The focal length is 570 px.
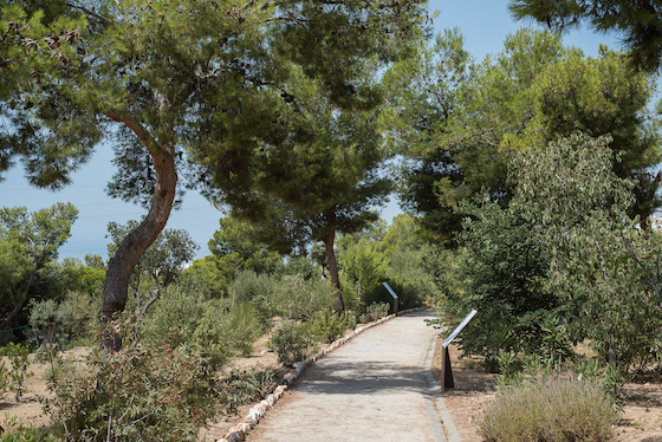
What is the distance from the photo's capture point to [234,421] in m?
8.01

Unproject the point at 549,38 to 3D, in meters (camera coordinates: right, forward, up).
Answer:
(10.57, 27.27, 8.85)

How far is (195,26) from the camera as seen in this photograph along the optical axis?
389 inches

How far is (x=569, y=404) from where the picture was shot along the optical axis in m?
6.09

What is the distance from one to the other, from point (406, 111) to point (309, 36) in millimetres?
15605

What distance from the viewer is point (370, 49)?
11282 millimetres

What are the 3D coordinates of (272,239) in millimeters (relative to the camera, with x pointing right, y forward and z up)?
(-2538, 24585, -795)

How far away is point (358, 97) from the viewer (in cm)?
1195

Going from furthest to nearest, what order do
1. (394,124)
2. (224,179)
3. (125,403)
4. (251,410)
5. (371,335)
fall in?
1. (394,124)
2. (371,335)
3. (224,179)
4. (251,410)
5. (125,403)

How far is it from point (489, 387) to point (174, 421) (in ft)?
19.9

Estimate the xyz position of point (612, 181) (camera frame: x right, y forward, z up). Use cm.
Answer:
(522, 1039, 73)

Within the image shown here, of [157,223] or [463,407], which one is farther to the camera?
[157,223]

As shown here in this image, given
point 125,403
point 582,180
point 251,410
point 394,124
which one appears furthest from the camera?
point 394,124

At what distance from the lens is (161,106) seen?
10.4 m

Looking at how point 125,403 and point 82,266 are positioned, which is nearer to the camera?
point 125,403

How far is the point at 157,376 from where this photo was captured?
18.6 ft

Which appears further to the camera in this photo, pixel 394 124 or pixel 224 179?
pixel 394 124

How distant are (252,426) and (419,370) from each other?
18.2 ft

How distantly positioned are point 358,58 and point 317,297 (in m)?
9.22

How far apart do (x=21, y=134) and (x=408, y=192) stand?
61.7ft

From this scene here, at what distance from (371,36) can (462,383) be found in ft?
22.7

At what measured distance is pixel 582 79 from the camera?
1613 centimetres

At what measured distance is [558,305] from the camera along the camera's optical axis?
10131mm
